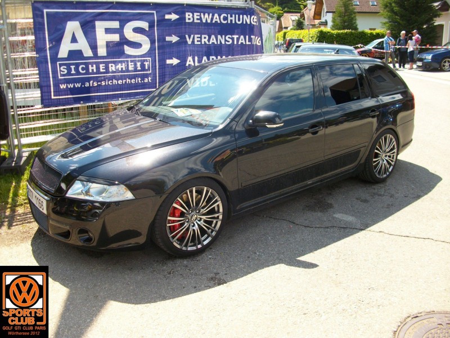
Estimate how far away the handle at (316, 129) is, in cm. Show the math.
Opposite edges: (309, 133), (321, 125)
True size ≈ 12.7 cm
Size in the image = sqrt((321 - 309)^2 + (133 - 125)^2) = 14 px
Focal length ≈ 440 px
Depth = focal length * true size / size in the image = 440 * 12.7 / 14 = 399.1 cm
